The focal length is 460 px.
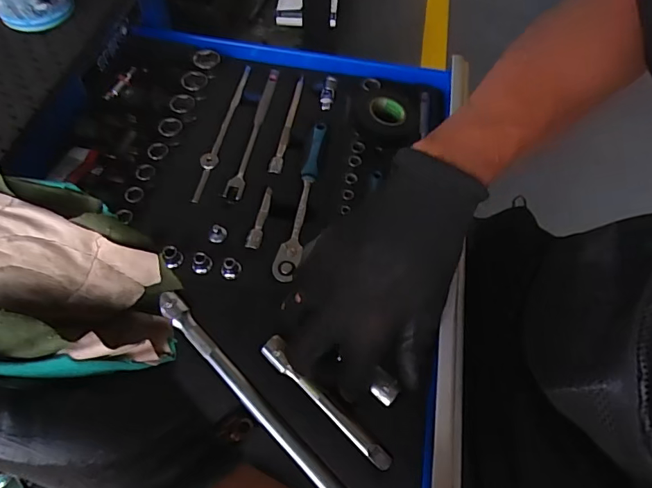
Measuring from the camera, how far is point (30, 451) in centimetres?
19.9

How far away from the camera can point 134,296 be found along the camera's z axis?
25.8 cm

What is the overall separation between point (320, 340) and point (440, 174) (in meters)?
0.133

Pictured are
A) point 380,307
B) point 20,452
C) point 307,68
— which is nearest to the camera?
point 20,452

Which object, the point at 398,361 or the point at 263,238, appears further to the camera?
the point at 263,238

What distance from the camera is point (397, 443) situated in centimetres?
32.6

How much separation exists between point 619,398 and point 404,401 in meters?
0.141

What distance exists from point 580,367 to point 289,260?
236mm

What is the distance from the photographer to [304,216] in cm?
42.1

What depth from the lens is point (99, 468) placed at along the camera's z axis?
20.8cm

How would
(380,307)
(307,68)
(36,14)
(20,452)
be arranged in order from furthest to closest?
(307,68)
(36,14)
(380,307)
(20,452)

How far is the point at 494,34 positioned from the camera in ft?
6.636

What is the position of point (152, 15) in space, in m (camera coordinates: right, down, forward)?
(-0.178, -0.235, 0.471)

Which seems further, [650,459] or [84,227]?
[650,459]

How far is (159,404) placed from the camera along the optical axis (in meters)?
0.246

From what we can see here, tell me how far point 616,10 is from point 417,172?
199mm

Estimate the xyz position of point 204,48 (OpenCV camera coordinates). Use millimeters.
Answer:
(-133, -213, 499)

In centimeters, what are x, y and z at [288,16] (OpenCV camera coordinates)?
(-13.2, -79.3, 159.7)

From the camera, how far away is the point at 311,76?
1.671ft

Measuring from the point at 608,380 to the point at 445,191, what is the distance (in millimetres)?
170

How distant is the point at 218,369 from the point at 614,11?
0.395 meters

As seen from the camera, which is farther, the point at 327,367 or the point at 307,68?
the point at 307,68

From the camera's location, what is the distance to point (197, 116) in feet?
1.533
